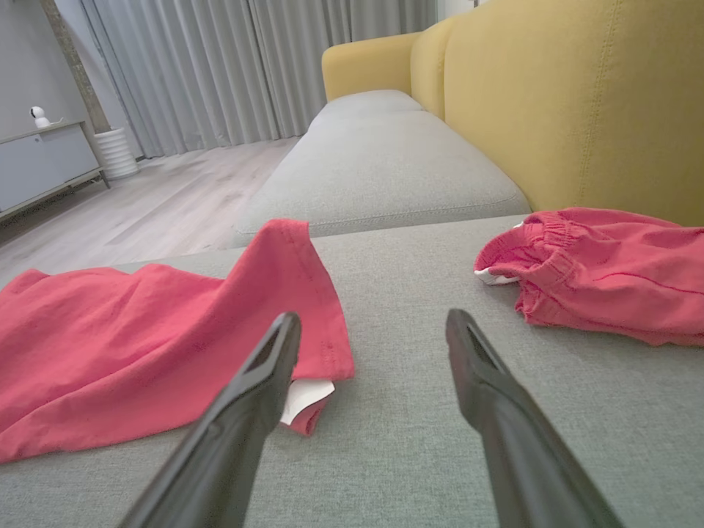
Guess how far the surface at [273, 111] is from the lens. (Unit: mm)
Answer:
Roughly 3692 mm
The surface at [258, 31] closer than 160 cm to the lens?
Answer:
No
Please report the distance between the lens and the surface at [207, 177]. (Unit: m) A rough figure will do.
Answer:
Roughly 2.69 m
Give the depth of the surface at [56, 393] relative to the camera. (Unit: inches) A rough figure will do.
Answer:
Roughly 10 in
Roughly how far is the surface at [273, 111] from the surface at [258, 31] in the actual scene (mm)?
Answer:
Roughly 660 mm
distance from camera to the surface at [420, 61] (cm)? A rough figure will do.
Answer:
Roughly 202 cm
